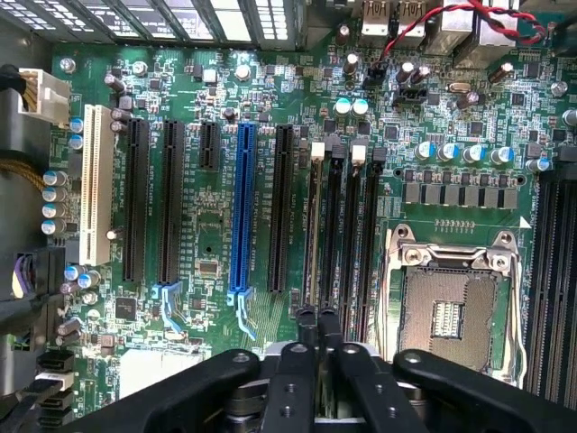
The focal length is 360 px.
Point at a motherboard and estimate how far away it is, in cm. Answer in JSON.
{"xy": [247, 187], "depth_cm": 19.3}
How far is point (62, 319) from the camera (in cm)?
20.6
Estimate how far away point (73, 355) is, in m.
0.207
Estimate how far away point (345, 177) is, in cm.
19.4
